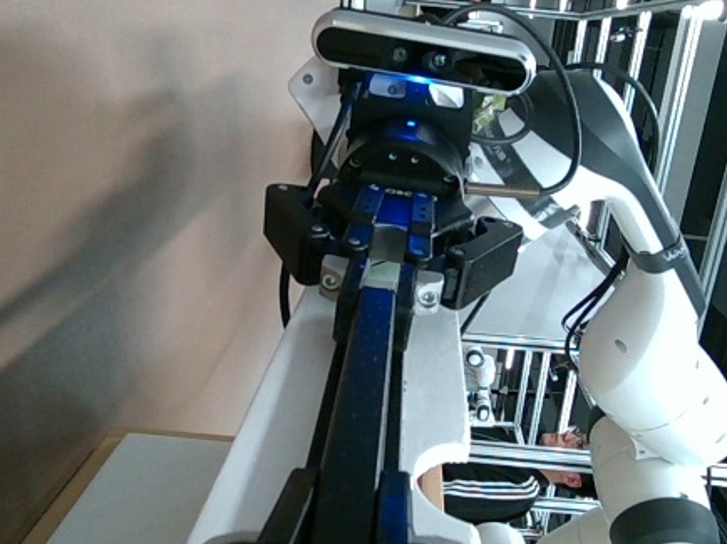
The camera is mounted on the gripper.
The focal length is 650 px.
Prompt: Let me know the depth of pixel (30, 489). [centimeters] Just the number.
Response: 33.8

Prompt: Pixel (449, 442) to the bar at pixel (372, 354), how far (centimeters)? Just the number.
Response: 4.4

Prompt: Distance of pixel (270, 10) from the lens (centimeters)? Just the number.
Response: 75.2

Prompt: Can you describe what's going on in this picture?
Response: A robot gripper with black and blue parts fills the middle of the view, with a silver-edged camera mounted on it and a white and grey robot arm to the right. A plain beige surface with a soft shadow takes up the left side. Behind the arm are shiny metal frames and a person in dark clothing, who appears sideways.

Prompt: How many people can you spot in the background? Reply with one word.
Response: One

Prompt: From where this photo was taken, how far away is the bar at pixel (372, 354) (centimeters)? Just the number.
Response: 19.1

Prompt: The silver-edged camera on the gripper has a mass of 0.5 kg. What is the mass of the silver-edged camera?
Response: The silver-edged camera has a mass of 0.5 kg.

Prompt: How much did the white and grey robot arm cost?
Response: Can't tell from the photo.

